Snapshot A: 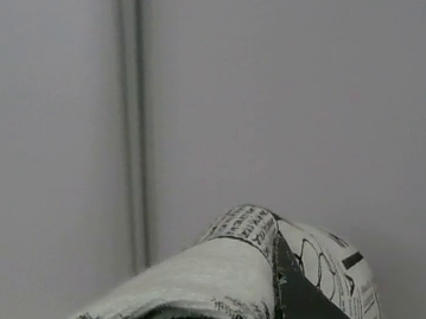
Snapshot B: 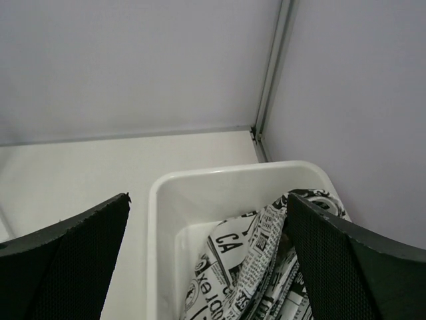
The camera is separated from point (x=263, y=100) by 66.7 centimeters.
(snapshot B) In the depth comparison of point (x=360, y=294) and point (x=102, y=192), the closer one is point (x=360, y=294).
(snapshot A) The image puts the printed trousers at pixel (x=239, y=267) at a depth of 11.2 centimeters.
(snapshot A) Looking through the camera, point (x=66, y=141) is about 59.4 centimeters away.
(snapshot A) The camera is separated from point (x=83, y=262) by 67.6 centimeters.
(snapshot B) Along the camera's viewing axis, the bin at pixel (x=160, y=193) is 39.2 centimeters out.
